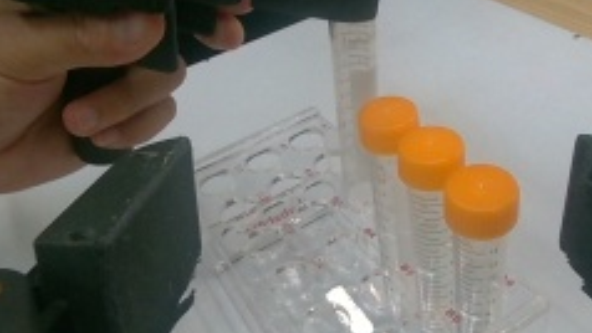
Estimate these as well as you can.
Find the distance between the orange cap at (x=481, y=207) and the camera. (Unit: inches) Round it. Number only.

6

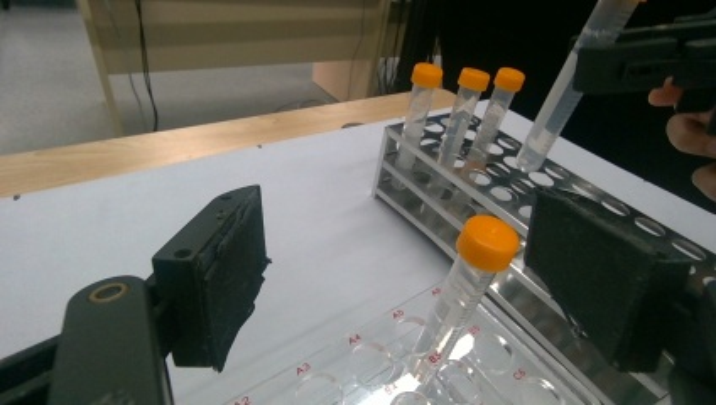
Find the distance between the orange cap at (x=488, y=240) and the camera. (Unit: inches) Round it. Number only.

5

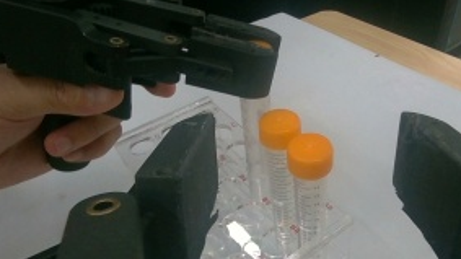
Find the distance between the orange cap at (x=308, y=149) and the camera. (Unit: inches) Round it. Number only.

6

